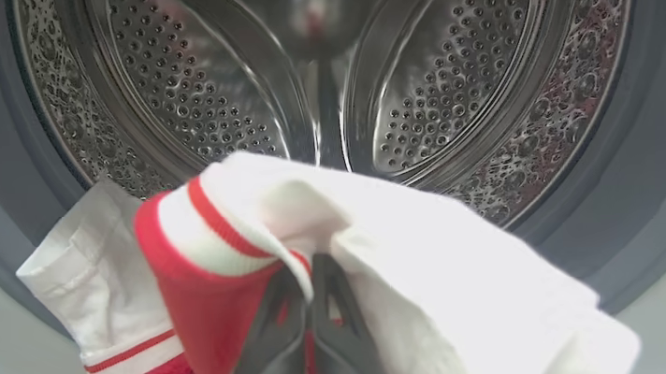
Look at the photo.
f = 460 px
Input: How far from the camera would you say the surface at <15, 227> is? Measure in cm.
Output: The surface at <15, 227> sits 18 cm from the camera.
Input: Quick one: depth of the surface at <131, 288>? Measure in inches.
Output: Looking through the camera, the surface at <131, 288> is about 8 in away.
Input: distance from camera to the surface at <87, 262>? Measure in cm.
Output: Seen from the camera, the surface at <87, 262> lies at a depth of 18 cm.
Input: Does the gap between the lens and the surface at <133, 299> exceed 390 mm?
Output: no
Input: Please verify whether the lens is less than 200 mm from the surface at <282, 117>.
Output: no
